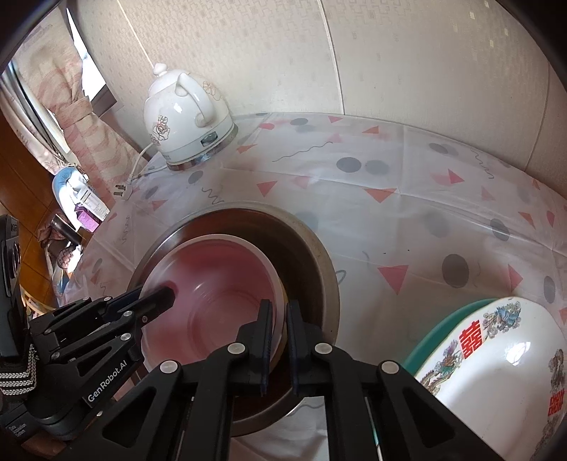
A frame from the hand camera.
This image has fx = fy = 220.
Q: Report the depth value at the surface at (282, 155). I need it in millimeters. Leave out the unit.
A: 284
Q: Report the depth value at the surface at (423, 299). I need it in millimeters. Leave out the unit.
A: 144
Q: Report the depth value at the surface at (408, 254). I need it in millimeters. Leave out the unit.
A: 168
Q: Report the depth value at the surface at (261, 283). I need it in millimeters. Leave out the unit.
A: 155
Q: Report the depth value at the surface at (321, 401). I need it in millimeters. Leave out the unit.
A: 127
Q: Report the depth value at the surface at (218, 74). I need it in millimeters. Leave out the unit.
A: 318
